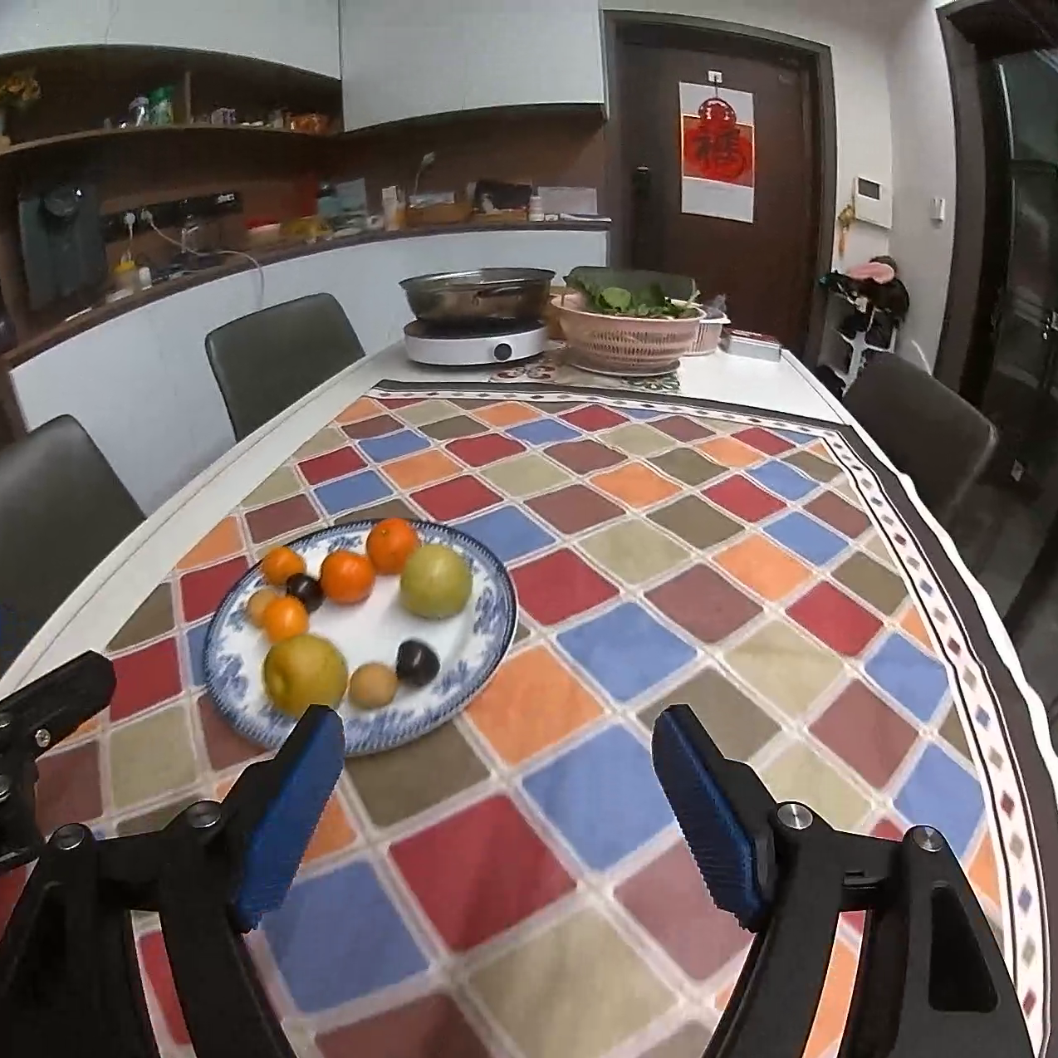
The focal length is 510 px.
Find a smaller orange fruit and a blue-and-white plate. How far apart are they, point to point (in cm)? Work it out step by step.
Smaller orange fruit: at (345, 571), depth ≈ 33.6 cm
Blue-and-white plate: at (470, 643), depth ≈ 31.5 cm
Difference across the image ≈ 9.6 cm
Depth difference = 33.6 − 31.5 = 2.1 cm
Total distance = √(difference across the image² + depth difference²) = √(9.6² + 2.1²) = 9.8 cm
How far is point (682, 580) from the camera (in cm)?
36.3
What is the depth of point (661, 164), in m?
1.614
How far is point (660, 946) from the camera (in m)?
0.173
